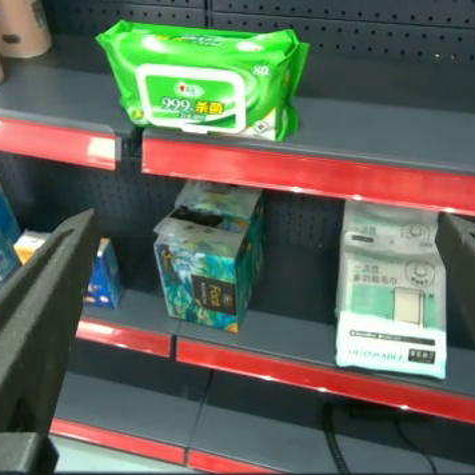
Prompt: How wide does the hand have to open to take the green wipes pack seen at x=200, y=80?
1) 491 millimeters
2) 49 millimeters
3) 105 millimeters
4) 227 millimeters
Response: 3

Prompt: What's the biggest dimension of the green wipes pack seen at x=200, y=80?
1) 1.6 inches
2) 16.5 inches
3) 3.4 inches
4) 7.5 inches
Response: 4

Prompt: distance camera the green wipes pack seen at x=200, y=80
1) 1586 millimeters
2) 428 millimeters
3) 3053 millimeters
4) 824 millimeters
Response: 2

